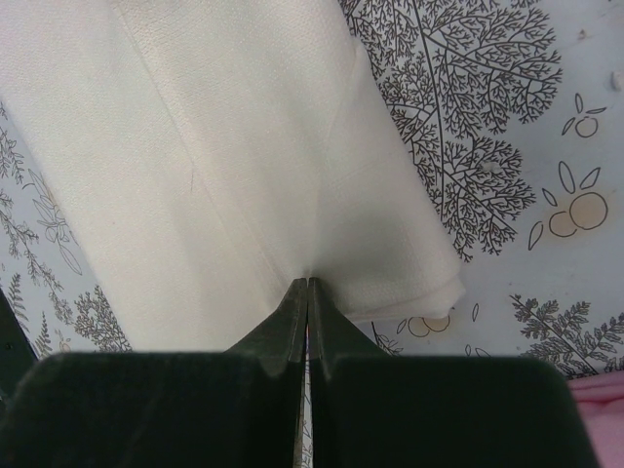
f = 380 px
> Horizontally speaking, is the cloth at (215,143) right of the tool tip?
No.
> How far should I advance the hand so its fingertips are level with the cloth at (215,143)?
4.0 centimeters.
